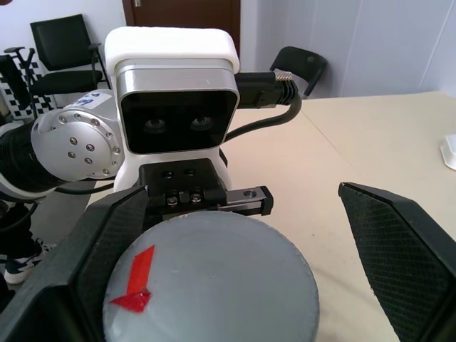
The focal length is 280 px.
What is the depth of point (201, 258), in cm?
7.1
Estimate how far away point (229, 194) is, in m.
0.134
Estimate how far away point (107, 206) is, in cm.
7.1
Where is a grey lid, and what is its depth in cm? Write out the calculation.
Pixel: (229, 281)
Edge pixels: (111, 276), (313, 276)
Apparent size = 313 - 111 = 202 px
Actual size ≈ 5.0 cm
Depth = focal length · actual size / apparent size = 280 · 5.0 / 202 = 6.9 cm
